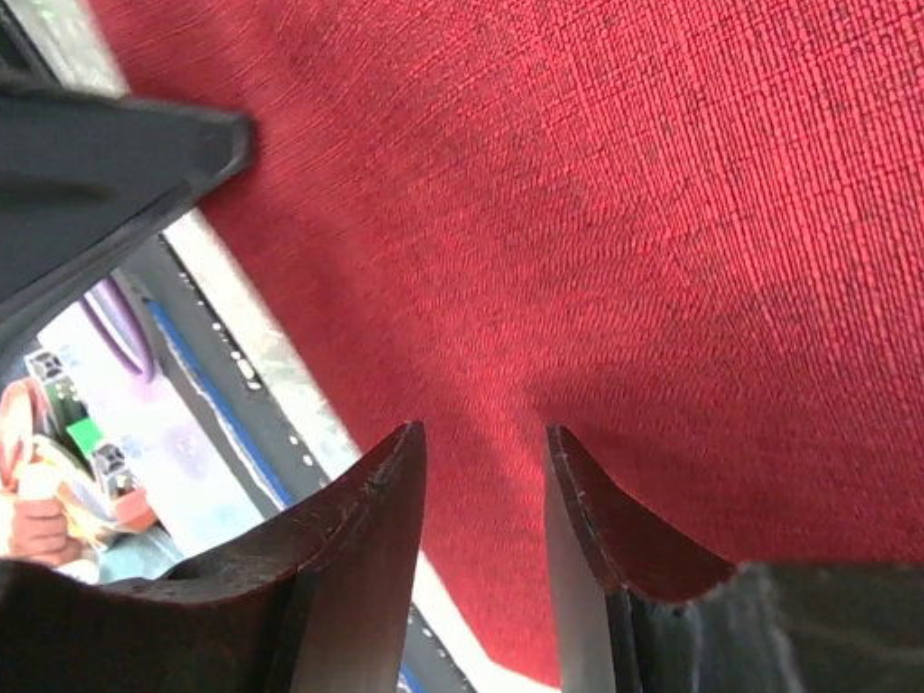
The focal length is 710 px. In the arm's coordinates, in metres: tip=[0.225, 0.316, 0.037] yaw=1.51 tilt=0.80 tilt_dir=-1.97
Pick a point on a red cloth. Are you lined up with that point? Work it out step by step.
Red cloth: at (706, 197)
Going straight down, the gripper lands at: (533, 407)
Offset right in the image ~ 0.033 m
Offset up in the image ~ 0.060 m
Image right, in the arm's axes = (cos(yaw), sin(yaw)) = (cos(1.51), sin(1.51)) = (0.061, 0.998)
Image up, in the arm's axes = (-sin(yaw), cos(yaw)) = (-0.998, 0.061)
Move = offset right * image right + offset up * image up = 0.033 * (0.061, 0.998) + 0.060 * (-0.998, 0.061) = (-0.058, 0.037) m
New position = tip + move = (0.225, 0.316) + (-0.058, 0.037) = (0.167, 0.353) m
Distance to move = sqrt((-0.058)**2 + 0.037**2) = 0.069 m
Lined up (within 0.02 m)? 0.069 >= 0.02, so no
